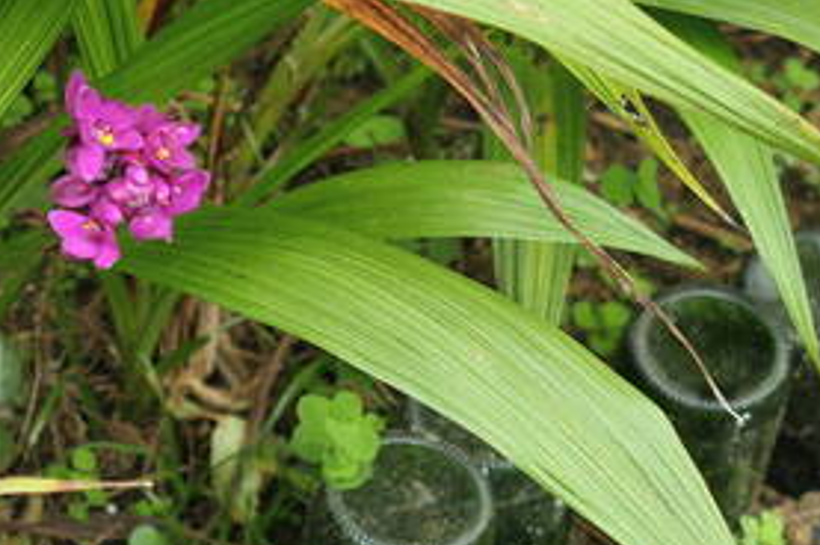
Q: Not the pixel distance, the real one: how far is the purple flower at column 122, row 176 from the green leaf at column 475, row 380 in m? Answer in a sentence.
A: The purple flower at column 122, row 176 and the green leaf at column 475, row 380 are 0.17m apart.
Q: Is the spot at column 167, row 445 or the green leaf at column 475, row 380 the nearer one? Answer in a sentence.
A: The nearer to the camera, of the spot at column 167, row 445 and the green leaf at column 475, row 380, is the green leaf at column 475, row 380.
Q: please estimate depth for the purple flower at column 122, row 176
(Unit: m) Answer in a sentence.
A: The depth at the purple flower at column 122, row 176 is 1.25m.
Q: Quick one: depth of the spot at column 433, row 359 in m? Answer in a sentence.
A: The range from the camera to the spot at column 433, row 359 is 1.23m.
Q: Depth reading at the spot at column 294, row 291 in m? Answer in a sentence.
A: The camera's distance to the spot at column 294, row 291 comes out to 1.25m.
